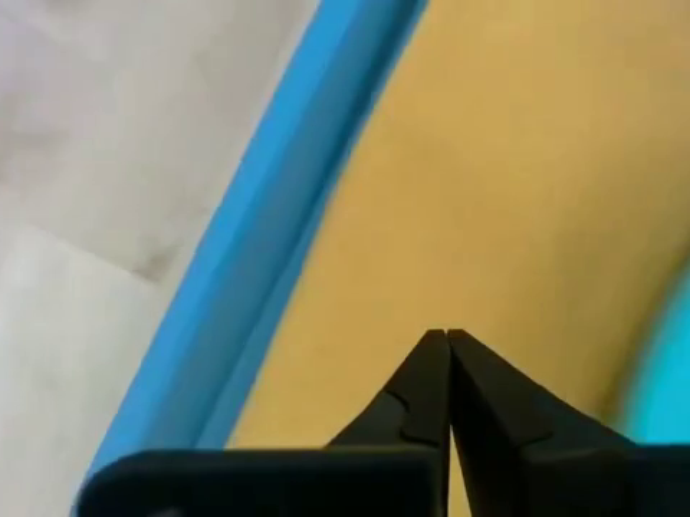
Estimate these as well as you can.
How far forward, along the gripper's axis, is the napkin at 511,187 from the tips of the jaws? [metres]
0.053
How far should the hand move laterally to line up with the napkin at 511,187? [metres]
right 0.026
